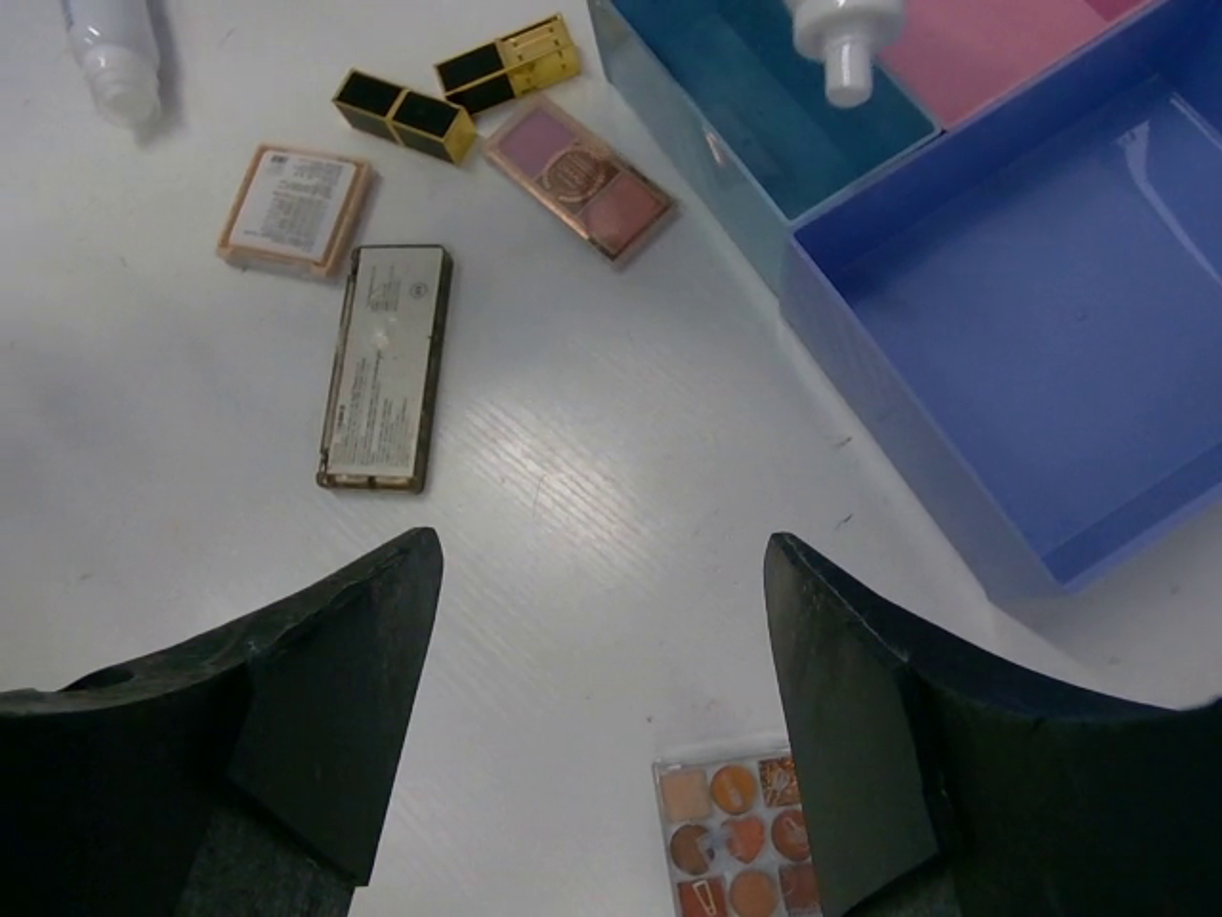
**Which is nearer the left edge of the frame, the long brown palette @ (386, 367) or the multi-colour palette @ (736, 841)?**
The long brown palette

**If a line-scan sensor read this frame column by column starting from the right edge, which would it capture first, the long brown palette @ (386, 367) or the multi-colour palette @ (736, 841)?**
The multi-colour palette

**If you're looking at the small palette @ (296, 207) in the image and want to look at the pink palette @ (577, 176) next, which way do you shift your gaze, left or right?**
Right

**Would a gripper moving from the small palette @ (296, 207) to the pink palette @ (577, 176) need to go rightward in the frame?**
Yes

